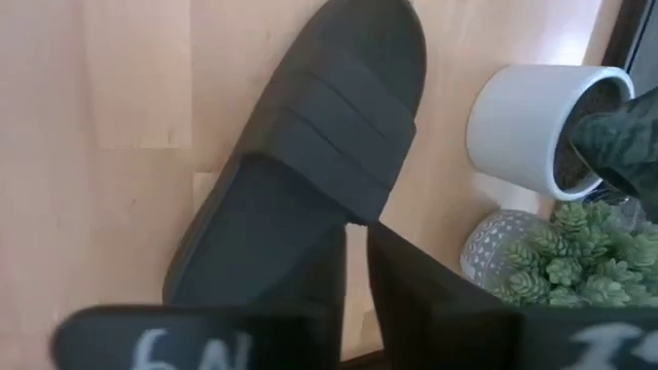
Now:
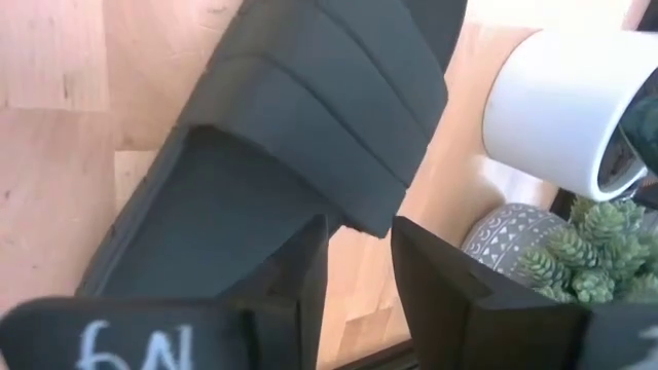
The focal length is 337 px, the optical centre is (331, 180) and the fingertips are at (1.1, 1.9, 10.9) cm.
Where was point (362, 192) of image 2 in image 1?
[358, 193]
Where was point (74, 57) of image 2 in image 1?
[174, 115]
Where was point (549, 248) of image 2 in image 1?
[529, 242]
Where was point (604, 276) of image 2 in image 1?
[571, 262]
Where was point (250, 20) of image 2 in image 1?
[278, 88]
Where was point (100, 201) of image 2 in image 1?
[183, 208]
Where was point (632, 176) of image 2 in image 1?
[596, 179]
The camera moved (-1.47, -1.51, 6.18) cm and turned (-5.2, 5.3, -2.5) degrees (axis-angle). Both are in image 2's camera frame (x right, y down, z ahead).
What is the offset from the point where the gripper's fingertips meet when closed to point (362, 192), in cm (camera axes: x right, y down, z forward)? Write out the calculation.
Same point in image 1: (358, 193)
Lens distortion: small
With the camera's turn undone = (358, 193) rotated by (5.2, -5.3, 2.5) degrees = (327, 163)
Parallax in x = 327 - 362 = -35 px
Pixels from centre = 327 - 331 = -4 px
Depth = (focal length * move right - pixels from centre * move ahead) / parallax = (337 * (-1.47) - (-4) * 6.18) / (-35) = (-495.39 - (-24.72)) / (-35) = -470.67 / (-35) = 13.4 cm
Right of the camera = (x - centre x) * depth / focal length = (362 - 331) * 13.4 / 337 = 1.2 cm
Down from the camera = (y - centre y) * depth / focal length = (192 - 180) * 13.4 / 337 = 0.5 cm
Offset = (right, down, depth) - fingertips = (1.2, 0.5, 13.4) - (1.1, 1.9, 10.9) = (0.1, -1.4, 2.5) cm
Between the fingers? no
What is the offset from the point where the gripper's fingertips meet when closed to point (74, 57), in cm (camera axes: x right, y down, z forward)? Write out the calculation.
Same point in image 1: (174, 115)
Lens distortion: small
With the camera's turn undone = (174, 115) rotated by (5.2, -5.3, 2.5) degrees = (134, 70)
Parallax in x = 134 - 74 = 60 px
Pixels from centre = 134 - 331 = -197 px
Depth = (focal length * move right - pixels from centre * move ahead) / parallax = (337 * (-1.47) - (-197) * 6.18) / 60 = (-495.39 - (-1217.46)) / 60 = 722.07 / 60 = 12.0 cm
Right of the camera ≈ -9.3 cm
Down from the camera ≈ -4.5 cm
Offset = (right, down, depth) - fingertips = (-9.3, -4.5, 12.0) - (1.1, 1.9, 10.9) = (-10.4, -6.4, 1.1) cm
Between the fingers? no
